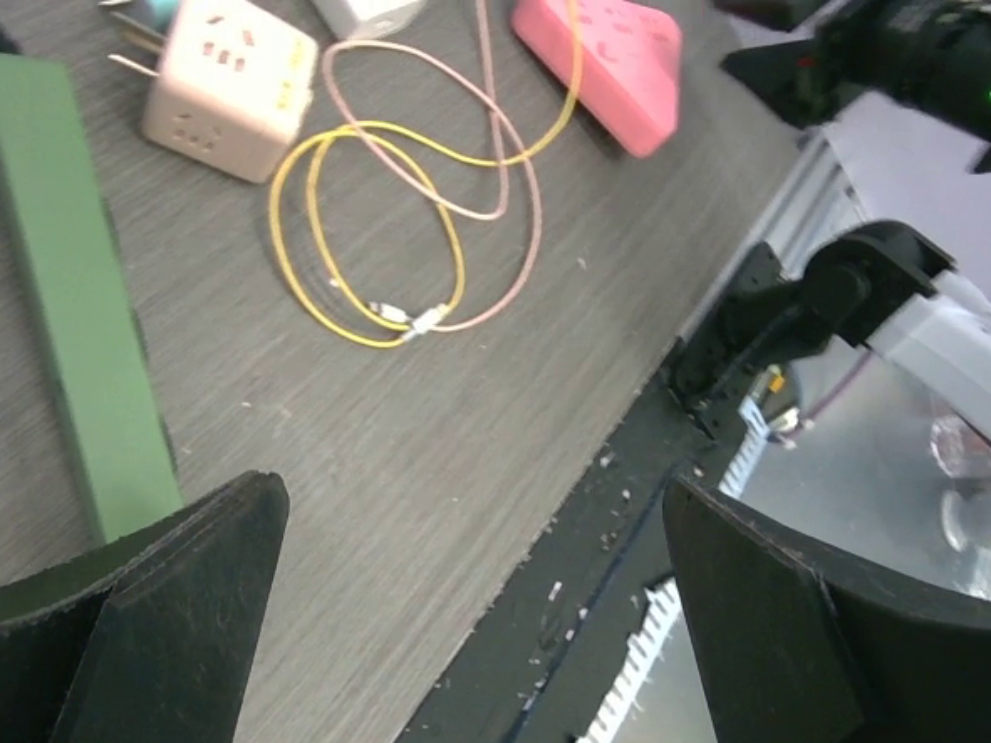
Suppose this photo were printed on window glass so it reads correctly from indoors. Seen from indoors, is the plug at (230, 88) to the right or left of the pink plug-in adapter at (629, 88)? -> left
If the plug at (230, 88) slides left in the image, does the sideways gap between it and the pink plug-in adapter at (629, 88) get smaller? -> no
If a torch held at the camera lights two identical objects, which ends up lit more weakly, the pink plug-in adapter at (629, 88) or the plug at (230, 88)? -> the pink plug-in adapter
If the arm drove the camera straight at either of the pink plug-in adapter at (629, 88) or the plug at (230, 88) at the same speed, which would leave less time to stop before impact? -> the plug
